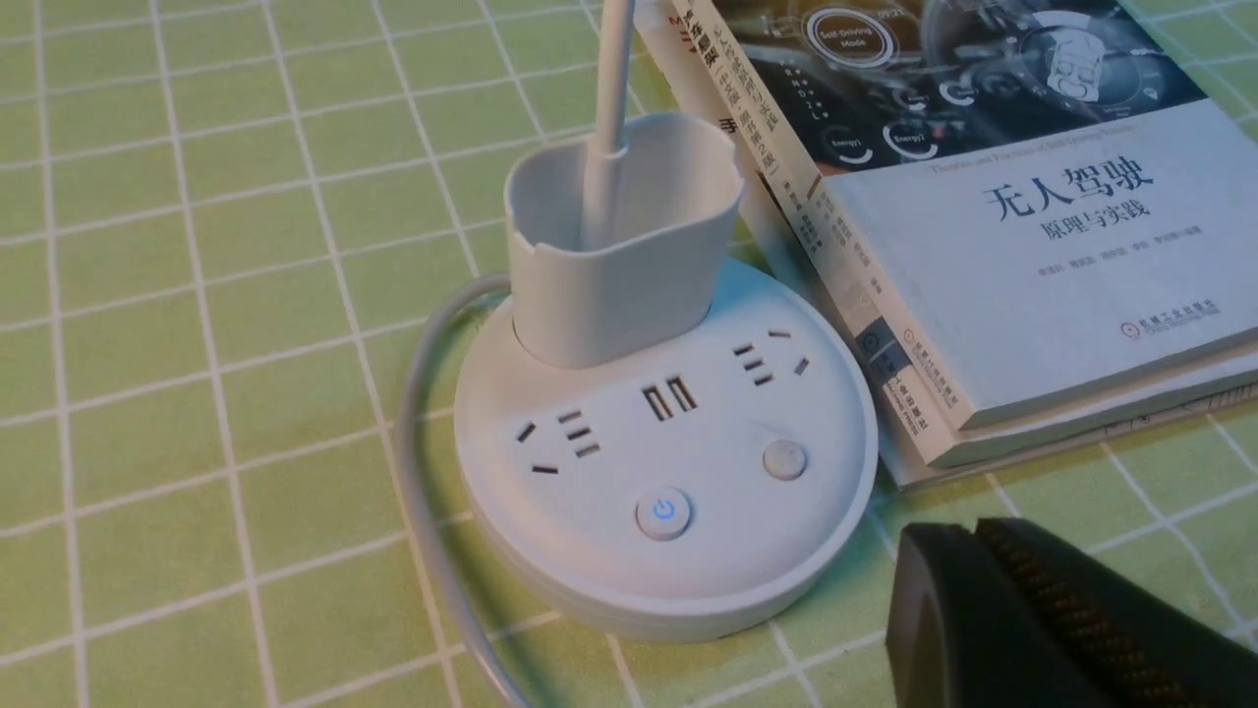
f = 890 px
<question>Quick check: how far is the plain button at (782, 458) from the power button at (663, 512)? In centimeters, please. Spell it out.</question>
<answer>Four centimetres.</answer>
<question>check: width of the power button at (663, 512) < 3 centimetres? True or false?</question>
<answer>True.</answer>
